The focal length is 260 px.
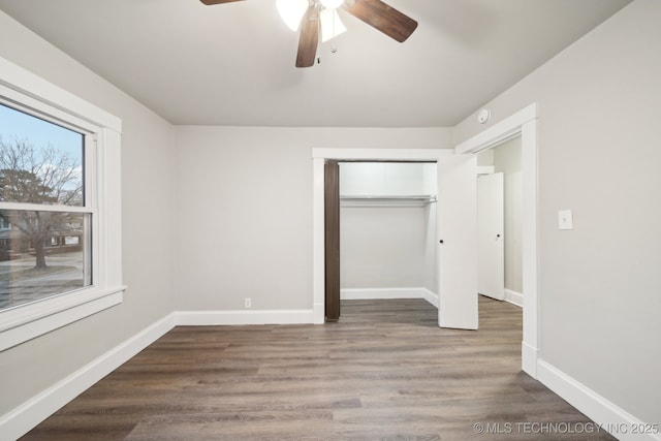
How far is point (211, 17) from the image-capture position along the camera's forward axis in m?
1.47

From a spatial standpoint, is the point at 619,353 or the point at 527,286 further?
the point at 527,286

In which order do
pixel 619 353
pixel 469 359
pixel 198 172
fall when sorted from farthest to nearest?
pixel 198 172
pixel 469 359
pixel 619 353

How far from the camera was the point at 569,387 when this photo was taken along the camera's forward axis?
1.78 m

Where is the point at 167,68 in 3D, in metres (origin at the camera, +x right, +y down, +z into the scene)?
(-1.22, -1.14, 1.98)

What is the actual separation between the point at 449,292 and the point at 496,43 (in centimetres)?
242

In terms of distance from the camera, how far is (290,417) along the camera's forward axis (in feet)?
5.44

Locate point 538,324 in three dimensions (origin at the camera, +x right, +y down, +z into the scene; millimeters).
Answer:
(1598, 801, 2025)

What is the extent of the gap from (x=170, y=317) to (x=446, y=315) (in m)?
3.19

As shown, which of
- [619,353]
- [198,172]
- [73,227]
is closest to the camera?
[619,353]

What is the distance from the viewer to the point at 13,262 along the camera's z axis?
1625 millimetres

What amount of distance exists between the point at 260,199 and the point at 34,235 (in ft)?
6.11

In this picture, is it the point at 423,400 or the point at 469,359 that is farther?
the point at 469,359

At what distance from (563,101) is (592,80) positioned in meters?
0.19

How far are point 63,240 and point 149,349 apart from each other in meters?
1.29

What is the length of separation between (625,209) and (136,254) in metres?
3.66

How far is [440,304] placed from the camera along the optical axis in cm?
309

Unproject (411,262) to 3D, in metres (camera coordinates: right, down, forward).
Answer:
(1.32, 0.69, 4.30)

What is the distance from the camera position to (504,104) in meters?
2.36

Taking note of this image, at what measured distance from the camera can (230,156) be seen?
318 cm

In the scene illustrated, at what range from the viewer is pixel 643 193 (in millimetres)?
1373

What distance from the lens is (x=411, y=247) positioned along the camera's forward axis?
14.1 ft

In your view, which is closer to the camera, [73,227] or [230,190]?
[73,227]
